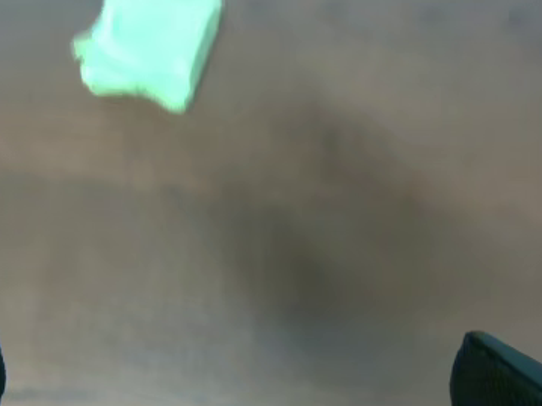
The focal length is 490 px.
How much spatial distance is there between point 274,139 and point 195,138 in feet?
0.253

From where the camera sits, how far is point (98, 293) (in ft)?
1.326

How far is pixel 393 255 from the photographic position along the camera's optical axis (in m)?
0.432

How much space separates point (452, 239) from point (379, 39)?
0.237 metres

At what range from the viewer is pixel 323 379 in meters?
0.384

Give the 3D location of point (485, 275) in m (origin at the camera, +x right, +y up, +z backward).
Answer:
(0.176, -0.060, -0.429)

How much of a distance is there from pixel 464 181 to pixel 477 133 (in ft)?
0.191

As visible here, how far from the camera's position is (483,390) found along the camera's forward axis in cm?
9.0

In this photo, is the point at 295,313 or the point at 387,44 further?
the point at 387,44

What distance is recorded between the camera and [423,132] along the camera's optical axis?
49.2 cm

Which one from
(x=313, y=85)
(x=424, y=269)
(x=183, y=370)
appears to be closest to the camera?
(x=183, y=370)

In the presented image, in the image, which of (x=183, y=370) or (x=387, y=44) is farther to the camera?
(x=387, y=44)

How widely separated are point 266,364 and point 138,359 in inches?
3.96

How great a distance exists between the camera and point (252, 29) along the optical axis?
0.547 m

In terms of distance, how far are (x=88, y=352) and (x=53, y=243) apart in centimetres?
10.3

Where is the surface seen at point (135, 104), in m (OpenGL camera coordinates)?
(-0.141, 0.102, -0.493)

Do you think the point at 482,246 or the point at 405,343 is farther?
the point at 482,246

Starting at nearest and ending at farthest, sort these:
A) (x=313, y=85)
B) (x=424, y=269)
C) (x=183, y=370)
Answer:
(x=183, y=370) → (x=424, y=269) → (x=313, y=85)

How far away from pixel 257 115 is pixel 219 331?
0.216m

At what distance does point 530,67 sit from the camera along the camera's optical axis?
53.5 centimetres

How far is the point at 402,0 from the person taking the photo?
0.575 m

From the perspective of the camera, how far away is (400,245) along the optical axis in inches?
17.20

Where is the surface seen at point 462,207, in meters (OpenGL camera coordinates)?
(0.169, -0.003, -0.456)
